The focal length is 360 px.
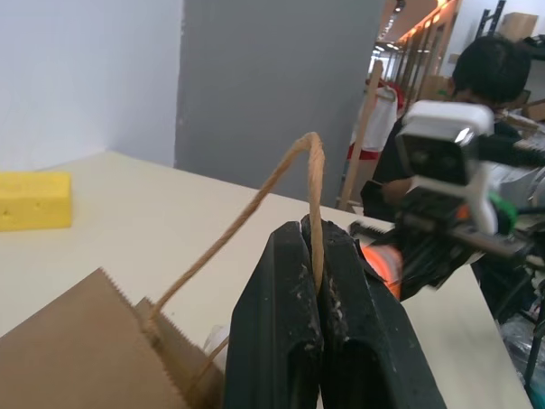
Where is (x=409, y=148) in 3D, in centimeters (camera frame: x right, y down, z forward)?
(7.7, -3.1, 19.9)

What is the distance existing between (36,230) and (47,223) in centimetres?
1.6

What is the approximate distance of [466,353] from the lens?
1.267 feet

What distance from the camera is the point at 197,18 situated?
91.5 centimetres

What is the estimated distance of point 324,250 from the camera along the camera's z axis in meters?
0.07

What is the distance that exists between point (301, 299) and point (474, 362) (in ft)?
1.35

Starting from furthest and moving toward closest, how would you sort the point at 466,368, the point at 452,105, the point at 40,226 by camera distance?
the point at 40,226 > the point at 466,368 > the point at 452,105

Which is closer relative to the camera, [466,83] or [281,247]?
[281,247]

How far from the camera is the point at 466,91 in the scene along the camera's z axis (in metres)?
0.91

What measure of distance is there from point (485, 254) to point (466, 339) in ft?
0.89

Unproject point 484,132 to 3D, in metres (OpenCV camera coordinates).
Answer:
(0.106, -0.036, 0.175)

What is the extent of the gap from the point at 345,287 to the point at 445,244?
168 millimetres

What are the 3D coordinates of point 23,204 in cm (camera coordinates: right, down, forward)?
(-32.4, 0.0, 46.3)

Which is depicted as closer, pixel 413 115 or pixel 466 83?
pixel 413 115

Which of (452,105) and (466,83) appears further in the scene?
(466,83)

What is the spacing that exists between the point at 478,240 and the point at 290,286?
174 millimetres

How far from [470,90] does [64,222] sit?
0.95 m

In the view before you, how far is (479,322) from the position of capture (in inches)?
17.33

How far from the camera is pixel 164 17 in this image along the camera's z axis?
0.85 metres

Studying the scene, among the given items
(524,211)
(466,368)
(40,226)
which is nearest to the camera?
(524,211)

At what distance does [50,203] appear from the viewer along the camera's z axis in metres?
0.48

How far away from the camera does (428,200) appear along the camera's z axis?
211mm

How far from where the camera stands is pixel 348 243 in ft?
0.24
